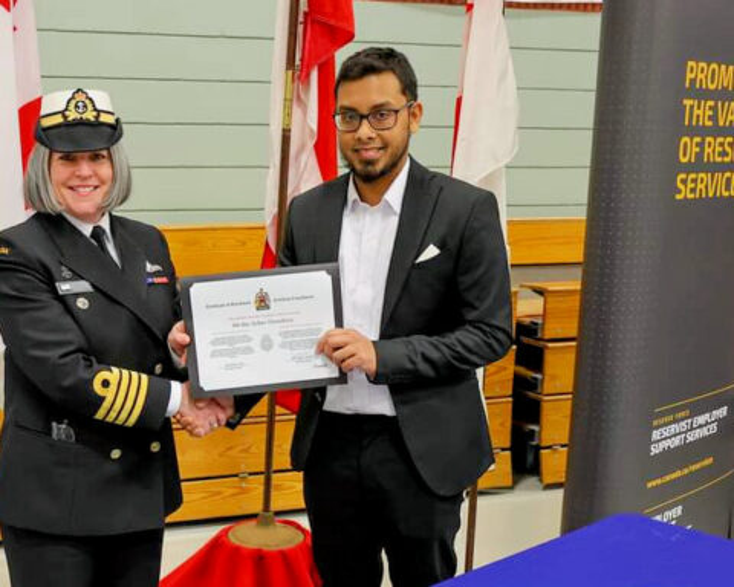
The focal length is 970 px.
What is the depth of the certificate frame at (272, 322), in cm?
202.0
